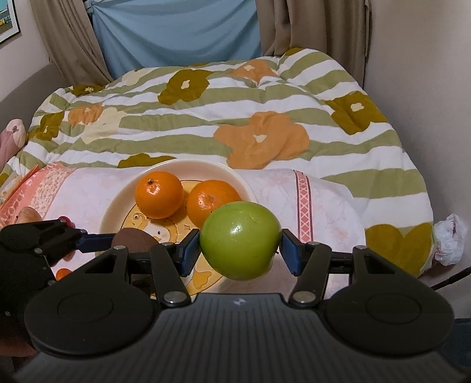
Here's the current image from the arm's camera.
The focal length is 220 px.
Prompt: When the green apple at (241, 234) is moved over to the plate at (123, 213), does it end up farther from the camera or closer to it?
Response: Farther

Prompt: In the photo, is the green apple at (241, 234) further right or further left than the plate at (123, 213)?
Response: Right

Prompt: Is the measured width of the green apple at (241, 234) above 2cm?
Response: Yes

